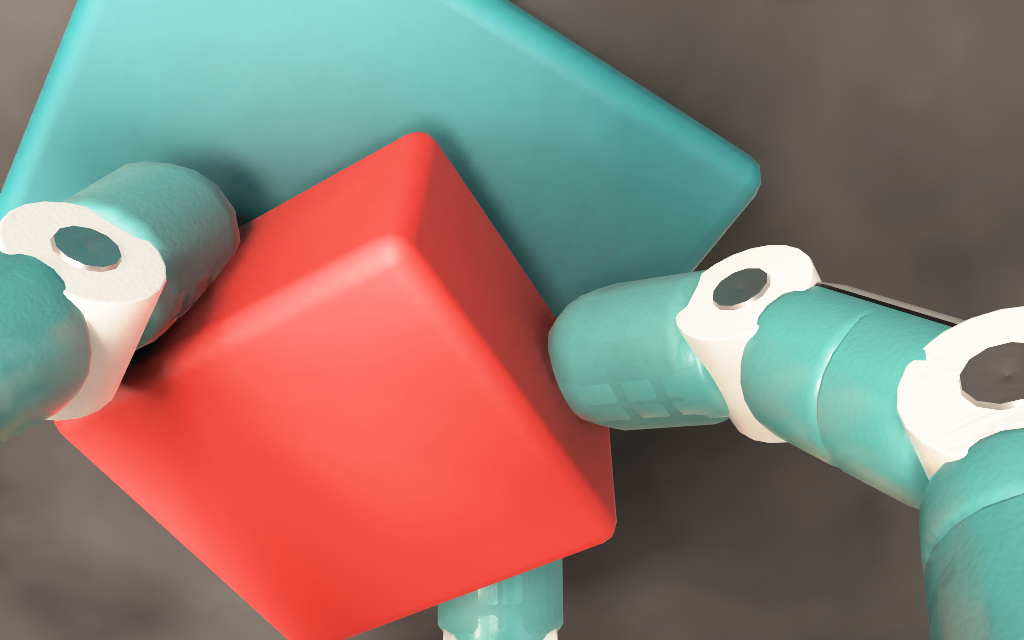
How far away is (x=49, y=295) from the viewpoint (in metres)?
0.09

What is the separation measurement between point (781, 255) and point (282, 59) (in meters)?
0.07

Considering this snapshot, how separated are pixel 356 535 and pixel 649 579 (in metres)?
0.08

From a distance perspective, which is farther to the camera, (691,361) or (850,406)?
(691,361)

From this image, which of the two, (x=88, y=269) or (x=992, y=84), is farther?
(x=992, y=84)

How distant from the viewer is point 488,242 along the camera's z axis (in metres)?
0.12

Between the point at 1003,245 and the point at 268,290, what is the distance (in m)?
0.11

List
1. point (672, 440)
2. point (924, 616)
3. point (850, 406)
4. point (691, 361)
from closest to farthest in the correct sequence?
point (850, 406)
point (691, 361)
point (672, 440)
point (924, 616)

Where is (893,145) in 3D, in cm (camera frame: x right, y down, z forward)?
(5.5, -2.5, 14.1)

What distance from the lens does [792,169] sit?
143mm

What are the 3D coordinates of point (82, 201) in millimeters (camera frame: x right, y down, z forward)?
(-45, -13, 103)

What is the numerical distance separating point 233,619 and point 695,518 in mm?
90

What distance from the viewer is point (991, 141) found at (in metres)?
0.14

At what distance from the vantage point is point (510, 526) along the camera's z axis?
118mm

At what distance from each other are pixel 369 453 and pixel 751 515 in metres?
0.09

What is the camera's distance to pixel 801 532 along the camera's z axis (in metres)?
0.18

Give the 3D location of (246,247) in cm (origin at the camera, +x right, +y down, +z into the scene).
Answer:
(-3.2, -0.9, 11.9)

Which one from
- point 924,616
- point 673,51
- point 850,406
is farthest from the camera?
point 924,616

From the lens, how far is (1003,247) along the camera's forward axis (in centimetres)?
15.1

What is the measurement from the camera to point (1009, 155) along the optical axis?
14.3 cm

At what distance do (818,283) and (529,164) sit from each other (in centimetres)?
4.5

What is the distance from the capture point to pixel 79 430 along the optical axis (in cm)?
11.1

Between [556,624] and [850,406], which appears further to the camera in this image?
[556,624]
